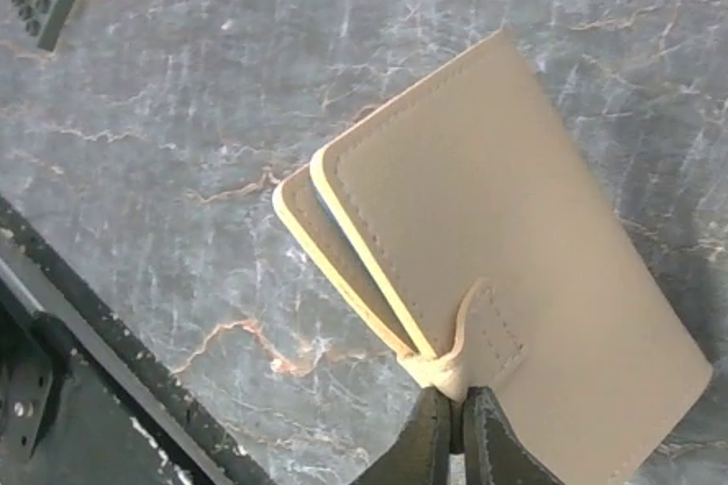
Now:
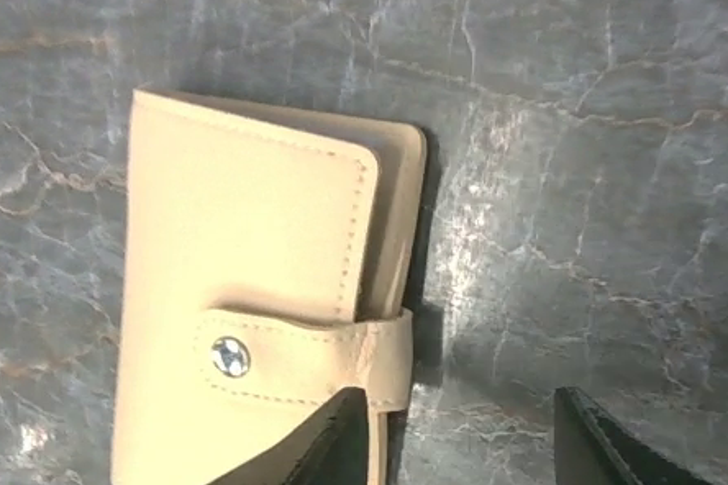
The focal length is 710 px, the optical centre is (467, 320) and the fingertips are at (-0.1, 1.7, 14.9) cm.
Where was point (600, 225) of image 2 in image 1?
out of view
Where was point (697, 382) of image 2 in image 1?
out of view
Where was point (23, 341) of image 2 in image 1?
[349, 333]
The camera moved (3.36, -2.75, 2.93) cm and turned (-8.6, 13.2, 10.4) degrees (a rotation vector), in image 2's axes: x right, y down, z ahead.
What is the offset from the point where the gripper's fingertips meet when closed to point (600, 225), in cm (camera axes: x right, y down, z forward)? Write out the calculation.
Same point in image 1: out of view, so can't triangulate
Depth ≈ 15.1 cm
Right of the camera = (x - centre x) · depth / focal length = (600 - 467) · 15.1 / 710 = 2.8 cm
Down from the camera = (y - centre y) · depth / focal length = (225 - 320) · 15.1 / 710 = -2.0 cm
From the fingertips = (right, down, depth) - fingertips = (2.8, -2.0, 15.1) - (-0.1, 1.7, 14.9) = (2.9, -3.7, 0.2) cm
Between the fingers? no
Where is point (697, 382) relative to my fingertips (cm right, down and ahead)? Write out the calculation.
Same point in image 1: out of view, so can't triangulate
Depth ≈ 14.9 cm
Right of the camera = (x - centre x) · depth / focal length = (697 - 467) · 14.9 / 710 = 4.8 cm
Down from the camera = (y - centre y) · depth / focal length = (382 - 320) · 14.9 / 710 = 1.3 cm
From the fingertips = (right, down, depth) - fingertips = (4.8, 1.3, 14.9) - (-0.1, 1.7, 14.9) = (4.9, -0.4, 0.0) cm
Between the fingers? maybe
